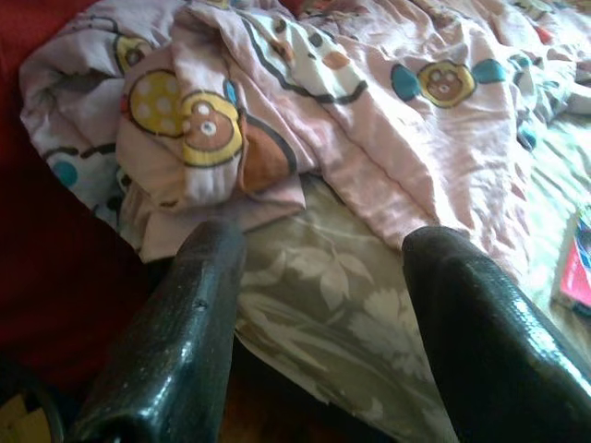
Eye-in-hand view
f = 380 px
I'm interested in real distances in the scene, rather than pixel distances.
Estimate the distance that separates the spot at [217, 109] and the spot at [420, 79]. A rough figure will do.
About 29cm.
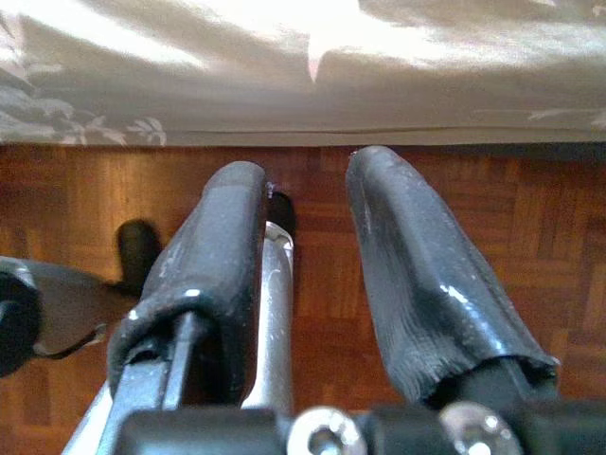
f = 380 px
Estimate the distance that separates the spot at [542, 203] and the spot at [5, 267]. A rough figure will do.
About 78cm.
